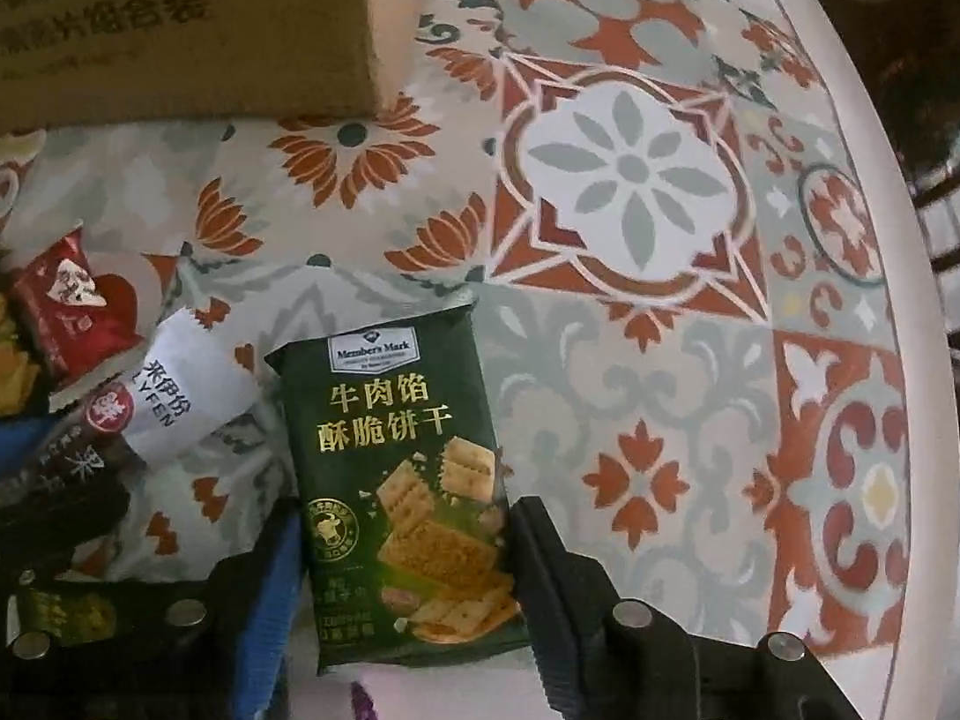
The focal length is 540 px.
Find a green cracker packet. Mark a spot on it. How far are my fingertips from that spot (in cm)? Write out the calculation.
Where the fingertips would meet: pixel (413, 514), depth ≈ 12.9 cm
Green cracker packet: pixel (383, 408), depth ≈ 11.9 cm
Forward = object depth - fingertip depth = 11.9 - 12.9 = -1.0 cm
Right of the fingertips ≈ -0.7 cm
Down from the fingertips ≈ -2.7 cm
Distance = √(forward² + right² + down²) = √((-1.0)² + (-0.7)² + (-2.7)²) = 3.0 cm
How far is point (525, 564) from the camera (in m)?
0.099
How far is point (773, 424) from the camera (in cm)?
12.8
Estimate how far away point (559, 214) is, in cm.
15.1
